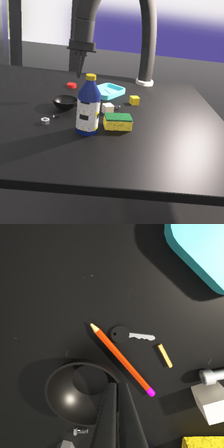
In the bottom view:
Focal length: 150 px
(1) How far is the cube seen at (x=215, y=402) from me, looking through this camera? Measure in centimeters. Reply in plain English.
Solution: The cube seen at (x=215, y=402) lies at roughly 16.8 cm from the camera.
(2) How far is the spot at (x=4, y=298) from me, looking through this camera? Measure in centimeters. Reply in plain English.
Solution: The spot at (x=4, y=298) lies at roughly 17.6 cm from the camera.
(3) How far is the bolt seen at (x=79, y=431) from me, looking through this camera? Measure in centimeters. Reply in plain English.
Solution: The bolt seen at (x=79, y=431) lies at roughly 23.6 cm from the camera.
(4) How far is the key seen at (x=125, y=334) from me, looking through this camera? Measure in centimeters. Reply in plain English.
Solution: The key seen at (x=125, y=334) lies at roughly 17.7 cm from the camera.
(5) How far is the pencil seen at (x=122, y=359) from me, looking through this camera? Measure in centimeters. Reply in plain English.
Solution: The pencil seen at (x=122, y=359) lies at roughly 18.5 cm from the camera.
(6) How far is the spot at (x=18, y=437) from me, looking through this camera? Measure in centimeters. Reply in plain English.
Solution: The spot at (x=18, y=437) lies at roughly 26.0 cm from the camera.
